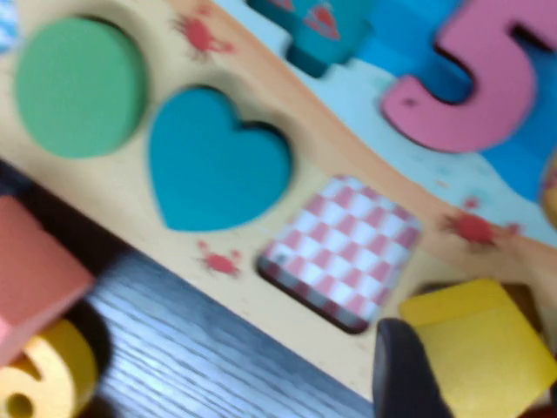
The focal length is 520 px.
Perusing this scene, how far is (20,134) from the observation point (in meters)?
0.112

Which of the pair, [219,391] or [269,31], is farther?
[219,391]

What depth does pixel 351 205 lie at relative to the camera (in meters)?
0.102

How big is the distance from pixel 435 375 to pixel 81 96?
84mm

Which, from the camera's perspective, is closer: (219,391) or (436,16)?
(436,16)

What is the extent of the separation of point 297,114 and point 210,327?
5.1 centimetres

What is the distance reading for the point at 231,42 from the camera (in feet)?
0.320

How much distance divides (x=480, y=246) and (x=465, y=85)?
2.9 cm

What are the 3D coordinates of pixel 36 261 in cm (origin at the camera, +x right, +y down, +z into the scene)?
(-4.9, 1.0, 11.1)

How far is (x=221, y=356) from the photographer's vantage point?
11.8 cm

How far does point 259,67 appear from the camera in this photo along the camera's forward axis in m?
0.097

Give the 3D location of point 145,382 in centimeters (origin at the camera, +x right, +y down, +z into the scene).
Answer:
(-3.0, 4.0, 12.5)

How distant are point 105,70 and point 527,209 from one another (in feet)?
0.262

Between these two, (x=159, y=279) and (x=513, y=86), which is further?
(x=159, y=279)

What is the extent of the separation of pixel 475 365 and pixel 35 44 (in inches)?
3.95

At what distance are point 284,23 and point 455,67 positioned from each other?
32mm

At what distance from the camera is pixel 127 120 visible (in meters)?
0.100

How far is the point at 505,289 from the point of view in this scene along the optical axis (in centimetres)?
9.6

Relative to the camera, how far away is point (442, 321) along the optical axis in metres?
0.094

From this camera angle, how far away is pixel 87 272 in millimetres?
120

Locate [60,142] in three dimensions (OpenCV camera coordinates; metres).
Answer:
(-0.042, -0.014, 0.104)
